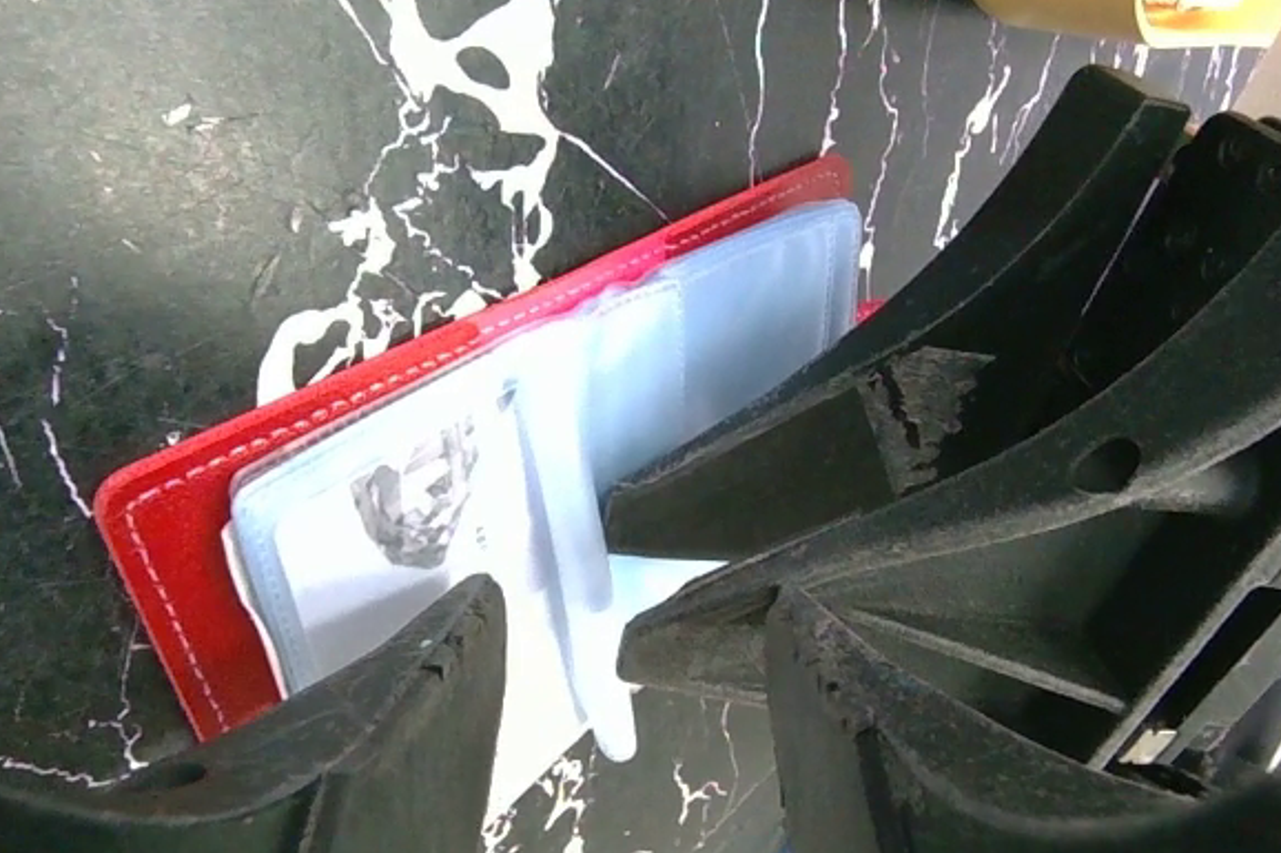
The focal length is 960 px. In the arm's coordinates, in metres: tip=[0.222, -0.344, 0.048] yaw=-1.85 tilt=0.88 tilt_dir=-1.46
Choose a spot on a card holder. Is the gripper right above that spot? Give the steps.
Card holder: pixel (167, 541)
Where the gripper would land: (524, 524)
Offset right in the image ≈ -0.053 m
Offset up in the image ≈ 0.024 m
Image right, in the arm's axes = (cos(yaw), sin(yaw)) = (cos(-1.85), sin(-1.85)) = (-0.276, -0.961)
Image up, in the arm's axes = (-sin(yaw), cos(yaw)) = (0.961, -0.276)
Move = offset right * image right + offset up * image up = -0.053 * (-0.276, -0.961) + 0.024 * (0.961, -0.276) = (0.038, 0.044) m
Goal = tip + move = (0.222, -0.344) + (0.038, 0.044) = (0.260, -0.300) m
Length of the move = sqrt(0.038^2 + 0.044^2) = 0.058 m
Lined up (within 0.02 m)? 0.058 >= 0.02, so no
